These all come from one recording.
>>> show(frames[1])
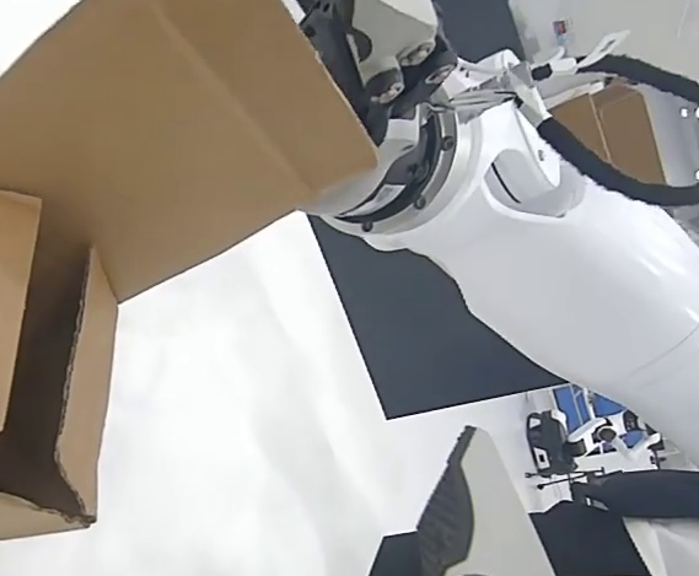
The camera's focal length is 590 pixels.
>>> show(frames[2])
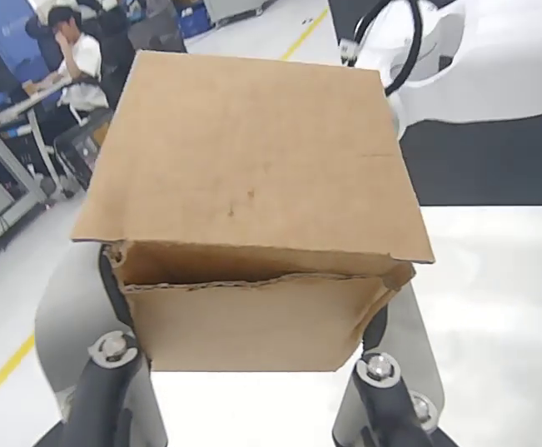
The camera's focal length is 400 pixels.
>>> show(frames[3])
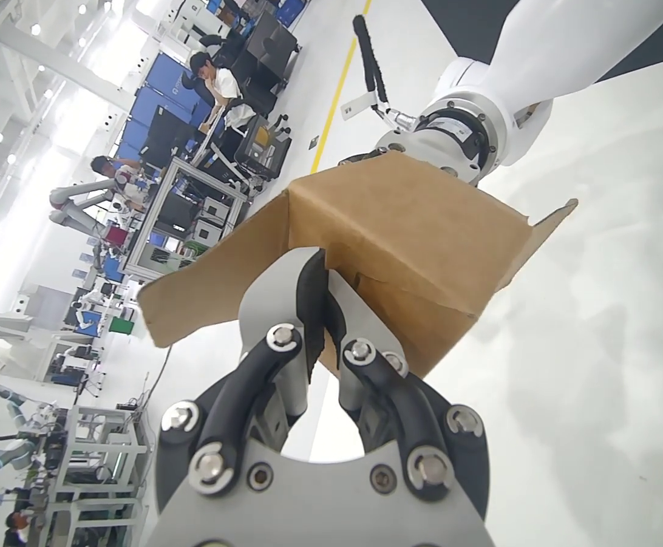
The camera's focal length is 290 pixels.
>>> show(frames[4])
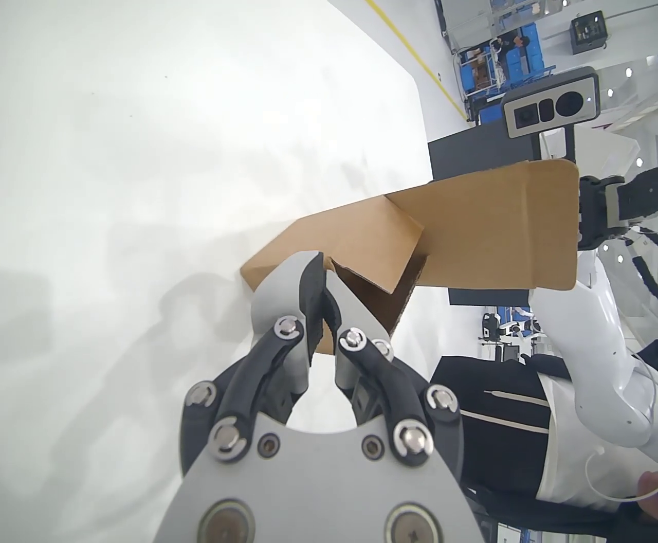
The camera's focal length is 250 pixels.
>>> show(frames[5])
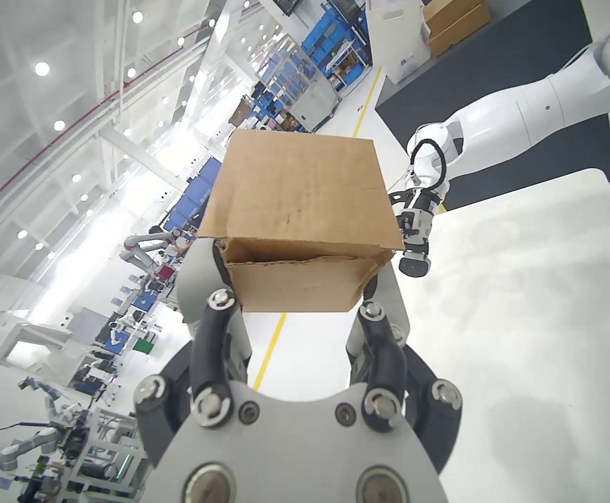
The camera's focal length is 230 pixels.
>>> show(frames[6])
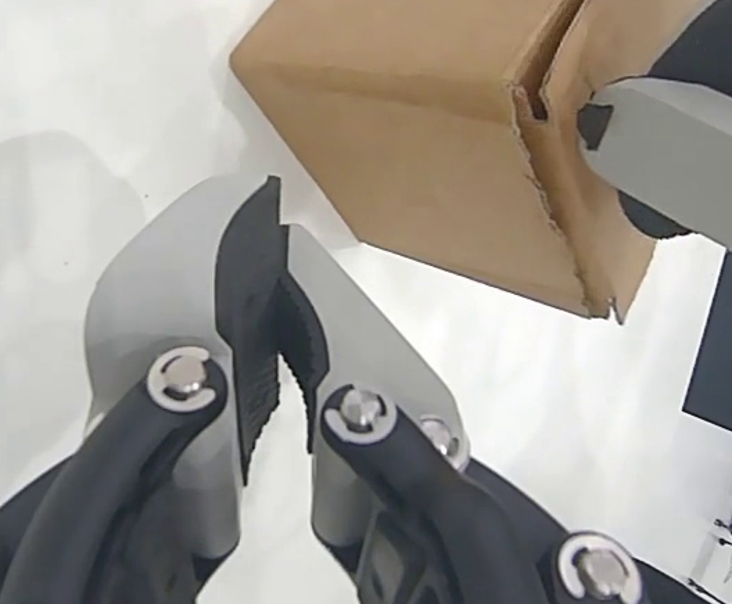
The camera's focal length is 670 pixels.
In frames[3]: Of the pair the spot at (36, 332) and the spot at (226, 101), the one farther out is the spot at (36, 332).
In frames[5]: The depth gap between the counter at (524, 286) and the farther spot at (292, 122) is 6.076 m.
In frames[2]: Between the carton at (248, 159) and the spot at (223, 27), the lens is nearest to the carton at (248, 159).
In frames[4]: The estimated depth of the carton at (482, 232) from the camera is 0.146 m.
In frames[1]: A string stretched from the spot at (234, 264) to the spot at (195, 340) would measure 0.097 m.
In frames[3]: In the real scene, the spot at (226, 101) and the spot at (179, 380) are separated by 2.987 m, point to point.
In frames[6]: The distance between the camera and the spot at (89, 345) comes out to 0.085 m.
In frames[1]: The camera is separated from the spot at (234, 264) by 0.465 m.
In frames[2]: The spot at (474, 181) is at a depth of 1.225 m.
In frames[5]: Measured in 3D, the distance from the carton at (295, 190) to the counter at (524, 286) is 0.597 m.
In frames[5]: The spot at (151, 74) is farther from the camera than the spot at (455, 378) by 5.275 m.
